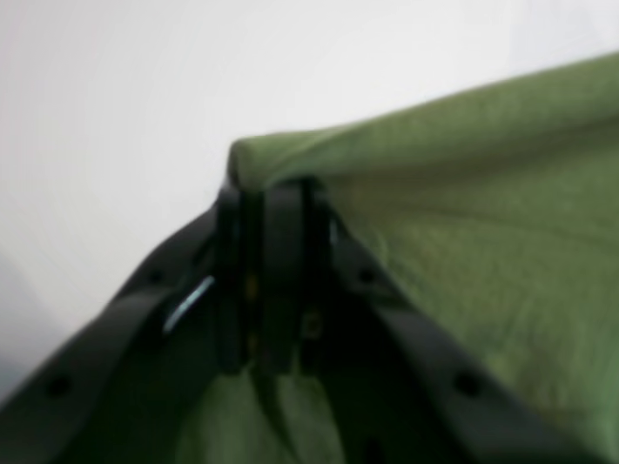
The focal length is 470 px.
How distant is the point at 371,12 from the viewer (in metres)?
0.46

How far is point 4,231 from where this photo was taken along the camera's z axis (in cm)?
46.7

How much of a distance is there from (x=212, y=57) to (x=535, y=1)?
33.1cm

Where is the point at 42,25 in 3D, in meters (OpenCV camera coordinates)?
(-0.230, -0.177, 0.386)

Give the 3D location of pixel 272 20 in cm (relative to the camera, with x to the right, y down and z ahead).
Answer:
(-3.6, -19.7, 43.8)

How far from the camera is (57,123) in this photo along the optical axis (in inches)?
16.90

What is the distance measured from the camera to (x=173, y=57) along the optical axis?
0.43 meters

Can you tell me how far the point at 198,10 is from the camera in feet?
1.37

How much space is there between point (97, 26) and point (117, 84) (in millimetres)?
52

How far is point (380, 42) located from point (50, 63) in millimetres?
312

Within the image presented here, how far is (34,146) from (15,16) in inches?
4.58

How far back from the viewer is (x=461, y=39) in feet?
1.63

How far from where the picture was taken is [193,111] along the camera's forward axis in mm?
462

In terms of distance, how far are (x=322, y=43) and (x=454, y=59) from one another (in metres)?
0.14

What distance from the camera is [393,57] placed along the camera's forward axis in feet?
1.60

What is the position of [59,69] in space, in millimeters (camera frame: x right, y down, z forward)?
(-226, -147, 408)

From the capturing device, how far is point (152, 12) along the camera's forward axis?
0.41 metres
